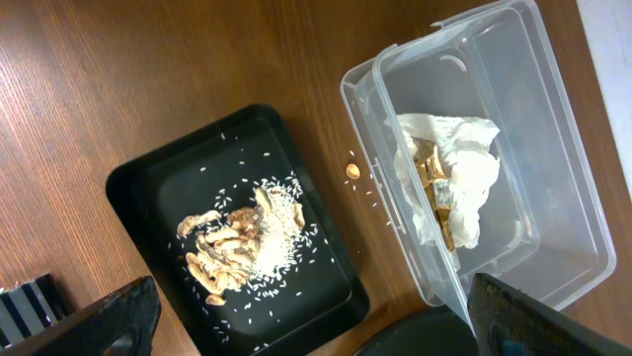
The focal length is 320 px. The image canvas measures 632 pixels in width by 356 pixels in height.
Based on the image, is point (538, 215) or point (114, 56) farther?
point (538, 215)

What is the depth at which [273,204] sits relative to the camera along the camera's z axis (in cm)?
37.4

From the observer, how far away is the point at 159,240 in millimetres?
356

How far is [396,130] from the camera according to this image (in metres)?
0.293

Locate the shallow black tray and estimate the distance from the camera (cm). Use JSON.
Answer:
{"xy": [149, 188], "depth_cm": 35.1}

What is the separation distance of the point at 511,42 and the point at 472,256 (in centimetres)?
27.0

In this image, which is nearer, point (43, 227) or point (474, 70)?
point (43, 227)

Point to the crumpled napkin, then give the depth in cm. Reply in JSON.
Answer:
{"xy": [453, 169], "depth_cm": 39.1}

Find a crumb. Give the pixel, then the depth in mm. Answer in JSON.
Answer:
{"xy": [352, 170], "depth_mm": 393}

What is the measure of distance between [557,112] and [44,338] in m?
0.429

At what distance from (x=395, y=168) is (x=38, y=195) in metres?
0.385

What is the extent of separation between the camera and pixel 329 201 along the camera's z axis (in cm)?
39.1

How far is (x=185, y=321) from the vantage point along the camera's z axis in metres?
0.351

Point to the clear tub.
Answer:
[554, 129]

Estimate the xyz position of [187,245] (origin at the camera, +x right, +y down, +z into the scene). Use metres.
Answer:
(-0.147, 0.075, 0.361)

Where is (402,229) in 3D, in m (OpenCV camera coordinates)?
(0.108, 0.064, 0.408)

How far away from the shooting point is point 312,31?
1.232ft

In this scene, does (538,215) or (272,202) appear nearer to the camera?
(272,202)

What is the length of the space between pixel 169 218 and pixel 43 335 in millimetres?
316

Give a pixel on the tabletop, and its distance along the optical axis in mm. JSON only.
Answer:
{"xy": [118, 68], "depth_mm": 338}

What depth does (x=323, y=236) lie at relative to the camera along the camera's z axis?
1.281 feet

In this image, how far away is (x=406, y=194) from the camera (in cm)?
37.0
